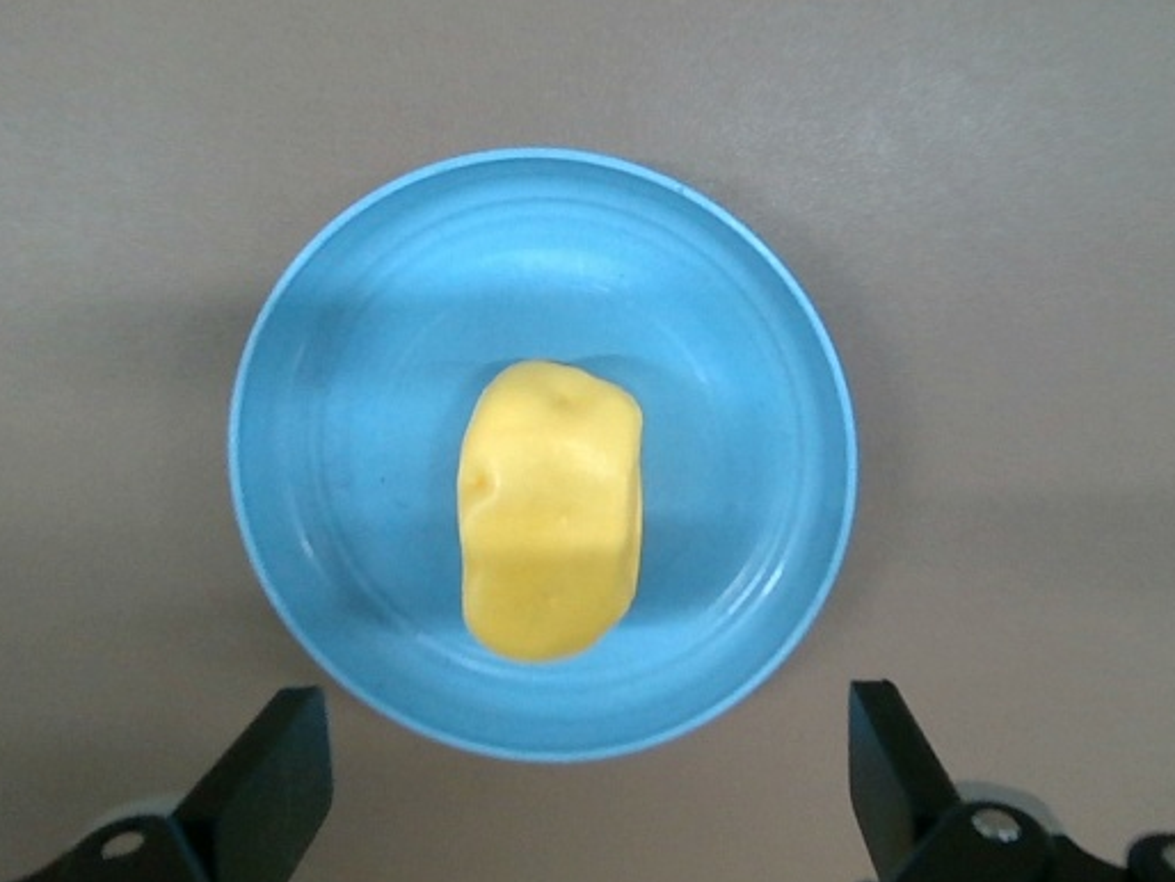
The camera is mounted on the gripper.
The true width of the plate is eight inches.
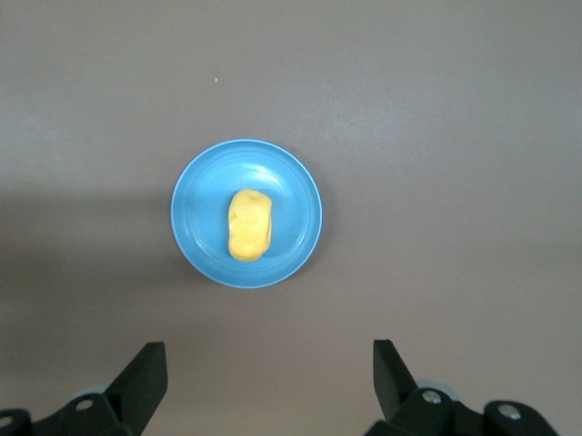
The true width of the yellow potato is two inches.
